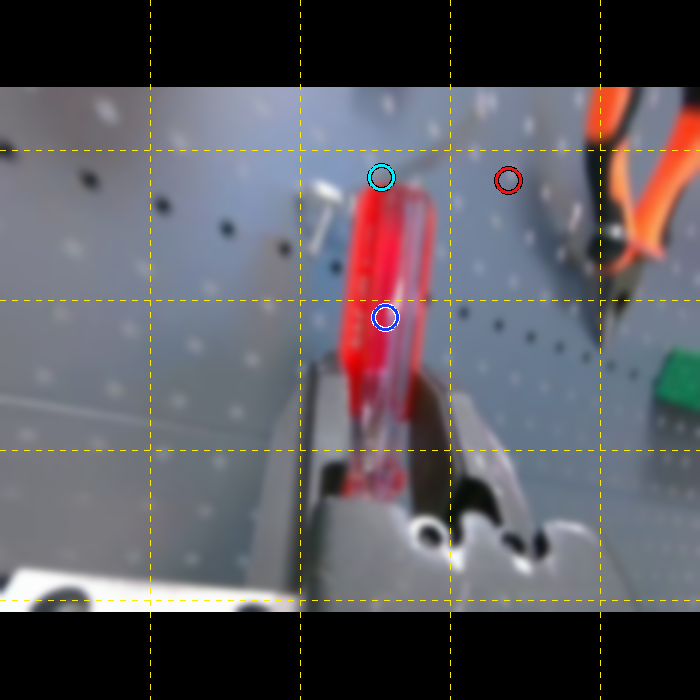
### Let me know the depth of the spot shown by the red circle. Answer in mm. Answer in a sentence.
I'd estimate 214 millimetres.

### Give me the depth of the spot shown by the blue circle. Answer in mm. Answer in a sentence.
The depth is 171 millimetres.

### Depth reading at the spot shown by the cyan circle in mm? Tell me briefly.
Close to 191 millimetres.

